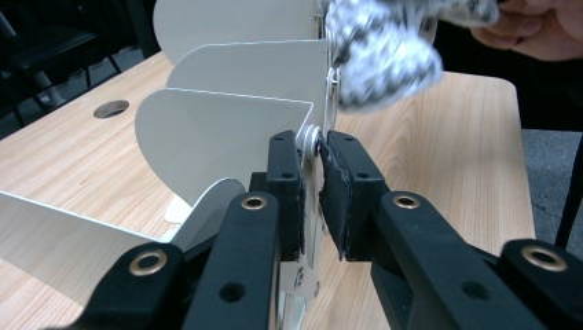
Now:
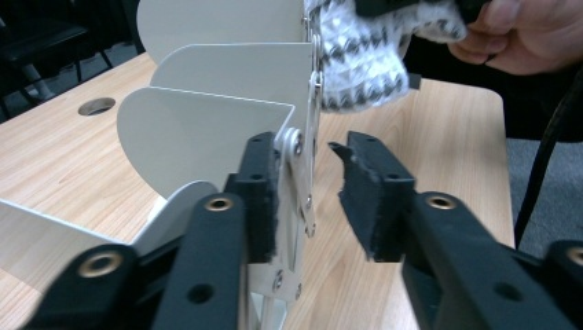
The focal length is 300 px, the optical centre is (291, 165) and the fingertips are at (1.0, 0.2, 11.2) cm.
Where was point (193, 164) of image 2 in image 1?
[211, 164]
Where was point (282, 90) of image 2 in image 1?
[298, 88]
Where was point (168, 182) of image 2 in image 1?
[186, 181]
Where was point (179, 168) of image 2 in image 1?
[197, 168]
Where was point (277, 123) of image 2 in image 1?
[296, 121]
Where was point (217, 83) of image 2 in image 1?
[234, 82]
